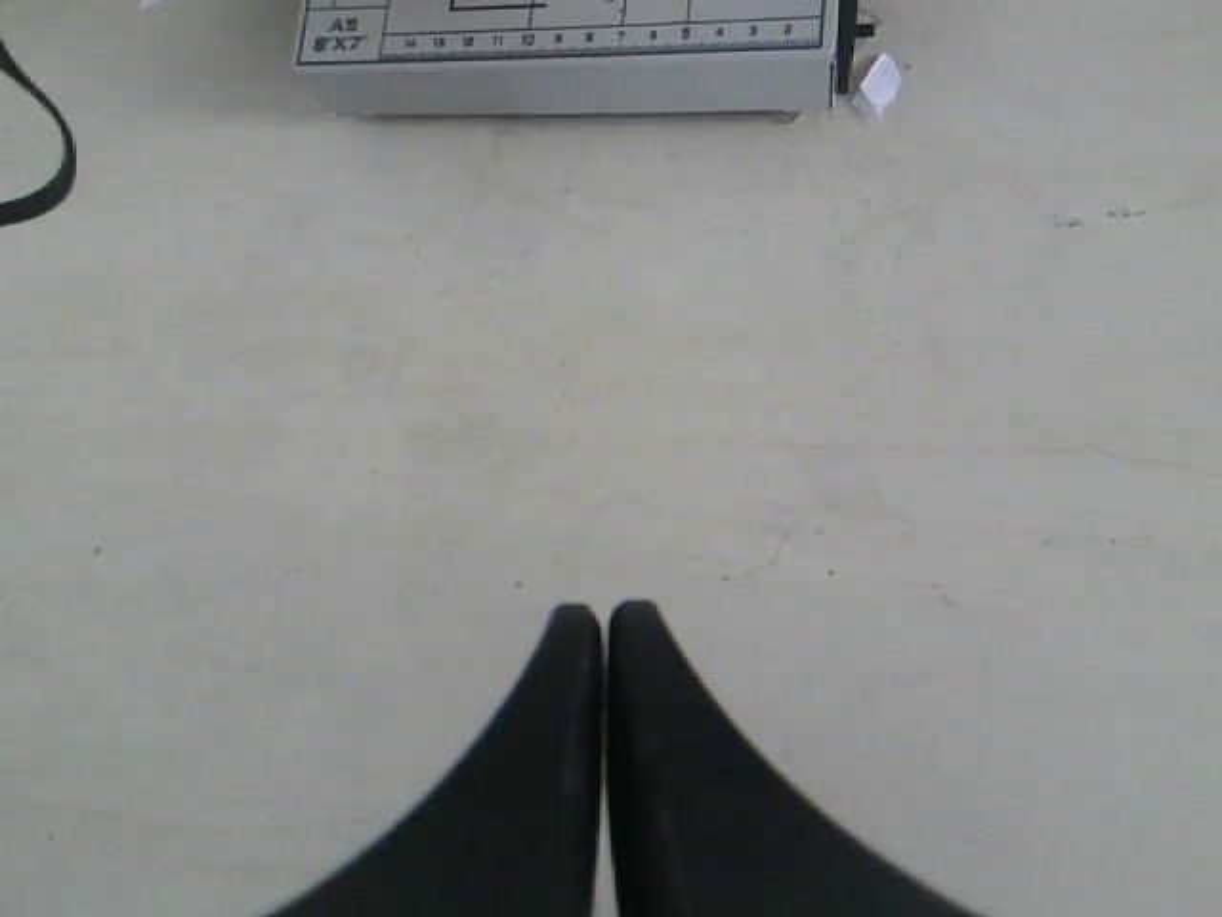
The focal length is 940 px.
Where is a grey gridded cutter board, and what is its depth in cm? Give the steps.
Pixel: (375, 56)
Opposite edges: (296, 57), (833, 57)
Size in pixels = 833 − 296 = 537 px
Actual size ≈ 17.5 cm
Depth = focal length × actual size ÷ size in pixels = 940 × 17.5 ÷ 537 = 30.6 cm
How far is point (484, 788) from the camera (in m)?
0.076
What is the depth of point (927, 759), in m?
0.267
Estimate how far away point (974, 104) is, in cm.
30.0
